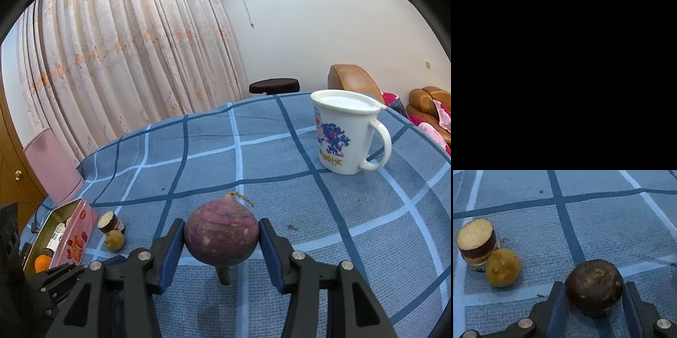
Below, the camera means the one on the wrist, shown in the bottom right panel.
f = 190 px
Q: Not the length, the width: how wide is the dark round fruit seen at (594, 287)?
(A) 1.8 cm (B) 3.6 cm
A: B
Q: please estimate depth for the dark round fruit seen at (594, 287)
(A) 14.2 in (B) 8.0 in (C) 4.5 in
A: C
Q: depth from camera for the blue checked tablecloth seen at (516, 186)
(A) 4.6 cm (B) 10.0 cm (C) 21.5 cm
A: C
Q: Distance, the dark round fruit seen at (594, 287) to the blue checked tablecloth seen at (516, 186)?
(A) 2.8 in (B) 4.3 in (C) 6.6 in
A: C
